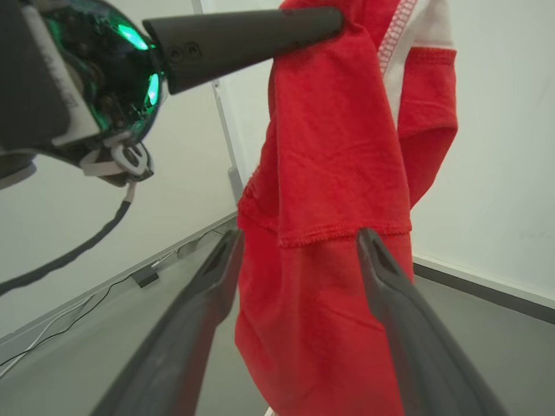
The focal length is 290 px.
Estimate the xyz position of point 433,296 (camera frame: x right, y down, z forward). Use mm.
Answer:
(388, 219, 637)

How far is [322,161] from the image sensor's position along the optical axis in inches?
4.92

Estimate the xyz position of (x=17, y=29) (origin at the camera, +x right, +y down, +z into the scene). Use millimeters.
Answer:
(-62, -43, 73)

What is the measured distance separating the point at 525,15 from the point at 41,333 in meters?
1.144

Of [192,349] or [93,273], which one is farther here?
[93,273]

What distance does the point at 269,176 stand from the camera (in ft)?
0.423

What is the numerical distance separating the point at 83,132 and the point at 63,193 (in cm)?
73.0

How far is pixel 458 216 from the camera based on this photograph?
1.865 ft

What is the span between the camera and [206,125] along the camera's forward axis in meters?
0.885

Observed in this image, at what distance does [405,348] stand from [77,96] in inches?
4.26

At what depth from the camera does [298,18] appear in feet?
0.383

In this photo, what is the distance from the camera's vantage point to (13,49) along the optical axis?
0.074m

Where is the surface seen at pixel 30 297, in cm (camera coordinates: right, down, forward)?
(-56.1, 20.5, 66.6)

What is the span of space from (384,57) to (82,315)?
3.009ft

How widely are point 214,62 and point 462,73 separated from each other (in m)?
0.533

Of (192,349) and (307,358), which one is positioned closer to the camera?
(192,349)

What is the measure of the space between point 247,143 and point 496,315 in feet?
2.862

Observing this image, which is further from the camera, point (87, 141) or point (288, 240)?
point (288, 240)

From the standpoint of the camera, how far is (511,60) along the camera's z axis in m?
0.412

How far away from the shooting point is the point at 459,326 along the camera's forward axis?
0.555 meters

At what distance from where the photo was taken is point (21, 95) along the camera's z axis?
76 mm

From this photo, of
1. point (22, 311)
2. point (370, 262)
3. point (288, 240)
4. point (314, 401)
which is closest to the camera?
point (370, 262)

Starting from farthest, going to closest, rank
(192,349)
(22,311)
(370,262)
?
(22,311)
(370,262)
(192,349)
